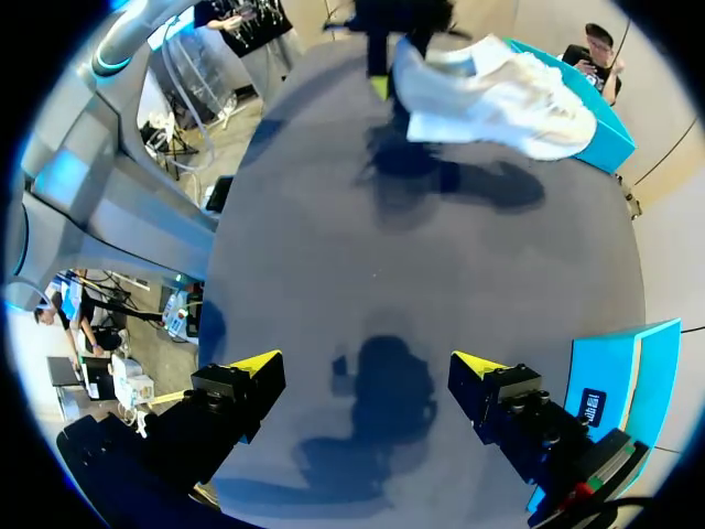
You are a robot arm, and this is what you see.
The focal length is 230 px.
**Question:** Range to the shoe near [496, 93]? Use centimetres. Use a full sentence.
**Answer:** Measured from the camera, the shoe near [496, 93] is 15.1 cm away.

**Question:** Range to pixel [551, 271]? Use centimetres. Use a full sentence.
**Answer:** Measured from the camera, pixel [551, 271] is 29.2 cm away.

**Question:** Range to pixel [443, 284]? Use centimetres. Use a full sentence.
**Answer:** Measured from the camera, pixel [443, 284] is 30.8 cm away.

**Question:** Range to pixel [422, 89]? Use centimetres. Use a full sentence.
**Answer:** Measured from the camera, pixel [422, 89] is 17.6 cm away.

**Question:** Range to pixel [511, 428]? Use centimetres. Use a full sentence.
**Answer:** Measured from the camera, pixel [511, 428] is 4.9 cm away.

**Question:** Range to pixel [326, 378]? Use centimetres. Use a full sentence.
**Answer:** Measured from the camera, pixel [326, 378] is 29.4 cm away.

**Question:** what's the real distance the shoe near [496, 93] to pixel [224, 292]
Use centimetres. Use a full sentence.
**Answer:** The direct distance between the shoe near [496, 93] and pixel [224, 292] works out to 46.6 cm.

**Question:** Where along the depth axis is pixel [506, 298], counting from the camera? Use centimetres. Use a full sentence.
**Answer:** In camera coordinates, pixel [506, 298] has a depth of 29.3 cm.

